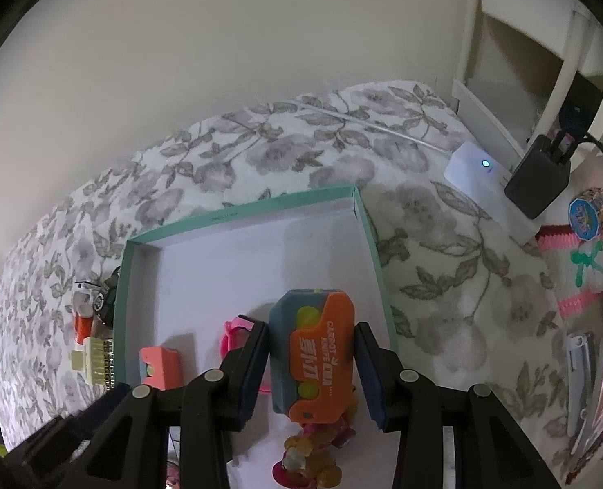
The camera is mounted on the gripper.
Operator: For this photo, is the spot at pixel (517, 310) or the orange-and-blue carrot knife located at (312, 358) closer to the camera?
Robot: the orange-and-blue carrot knife located at (312, 358)
Operator: At what distance from the camera does the teal-rimmed white tray located at (238, 216) appear? In millimeters, please.
Robot: about 217 mm
Operator: Does the white power strip located at (484, 179) or the spot at pixel (246, 467) sit farther from the camera?
Robot: the white power strip located at (484, 179)
Operator: Next: the spot at pixel (404, 383) or the spot at pixel (129, 338), which is closer to the camera?
Robot: the spot at pixel (404, 383)
Operator: How far is the white power strip located at (484, 179) located from the spot at pixel (404, 383)? In millimeters, please.
Robot: about 212 mm
